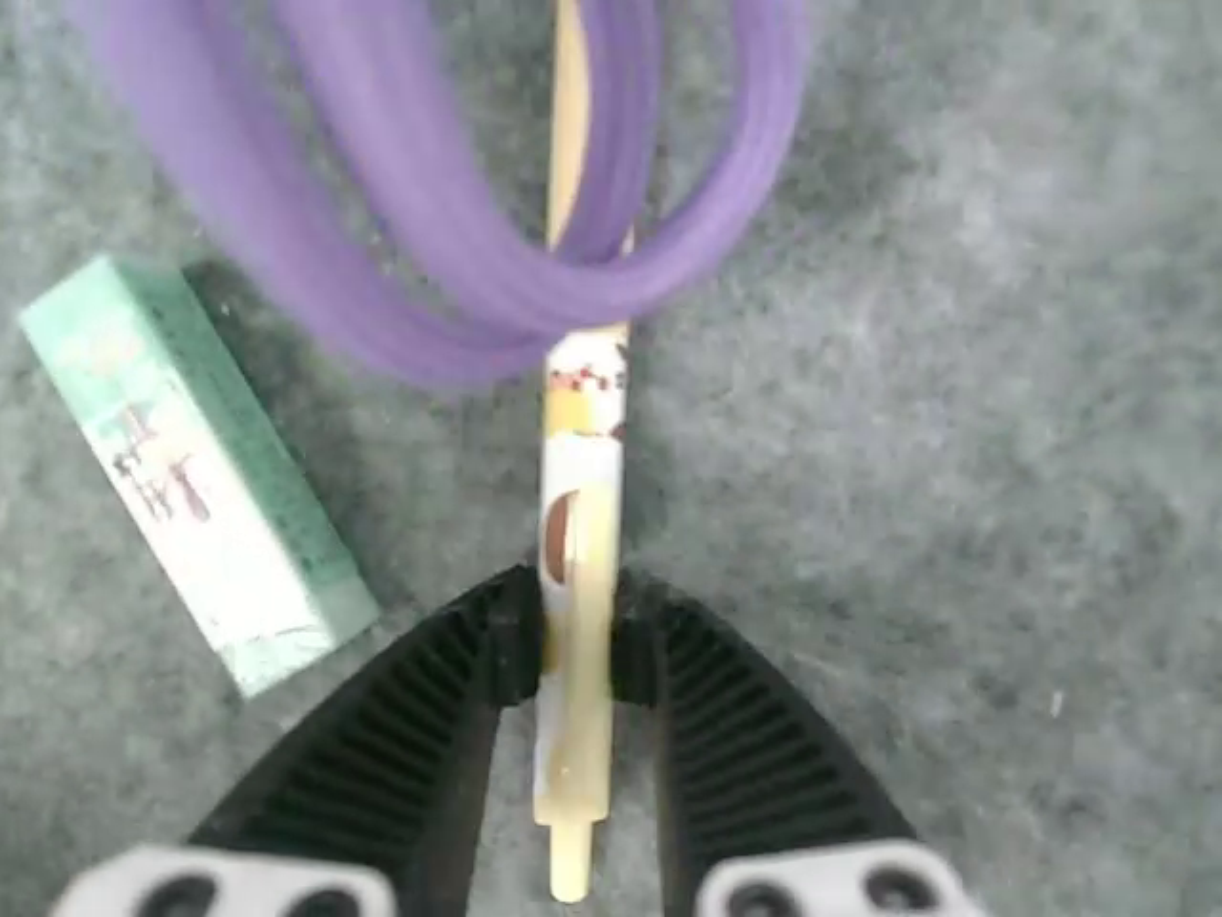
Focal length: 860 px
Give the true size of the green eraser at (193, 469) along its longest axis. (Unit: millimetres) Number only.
61
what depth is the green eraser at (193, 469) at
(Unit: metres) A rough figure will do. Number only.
0.11
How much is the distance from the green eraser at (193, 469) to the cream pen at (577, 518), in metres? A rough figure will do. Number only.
0.05
